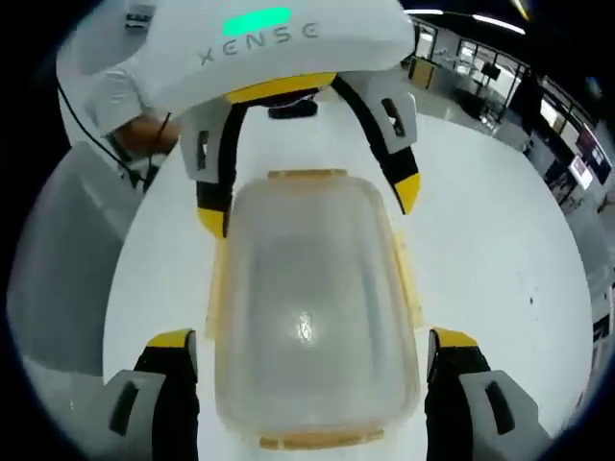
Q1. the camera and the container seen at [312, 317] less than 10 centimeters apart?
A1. no

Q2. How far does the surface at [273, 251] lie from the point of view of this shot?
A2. about 19.6 centimeters

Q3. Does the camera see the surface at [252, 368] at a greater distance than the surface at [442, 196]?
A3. no

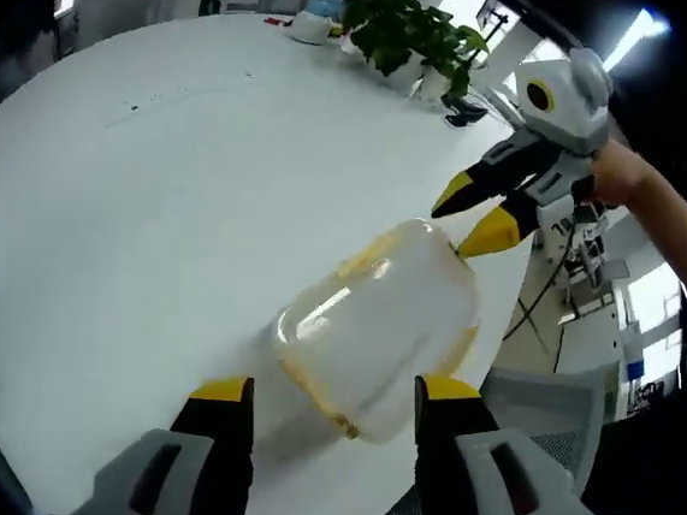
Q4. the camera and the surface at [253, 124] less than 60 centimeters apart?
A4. yes

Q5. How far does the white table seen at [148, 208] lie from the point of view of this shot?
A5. about 19.3 centimeters

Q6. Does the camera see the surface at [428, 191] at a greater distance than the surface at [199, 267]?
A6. yes

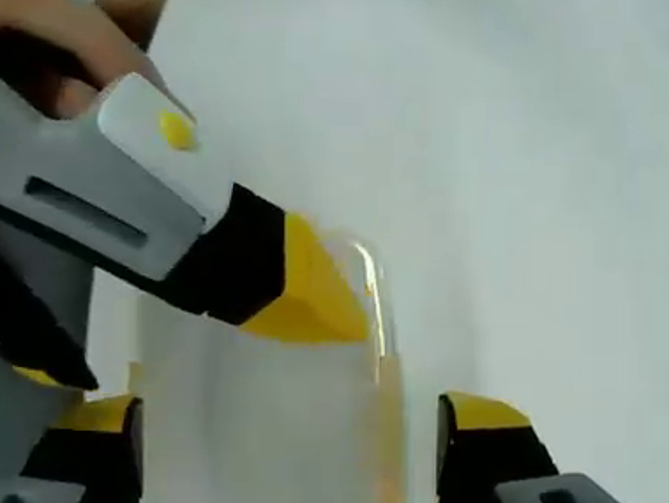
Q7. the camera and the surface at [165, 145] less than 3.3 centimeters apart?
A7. no

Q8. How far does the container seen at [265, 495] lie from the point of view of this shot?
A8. about 18.3 centimeters

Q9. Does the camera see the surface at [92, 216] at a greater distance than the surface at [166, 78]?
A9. no

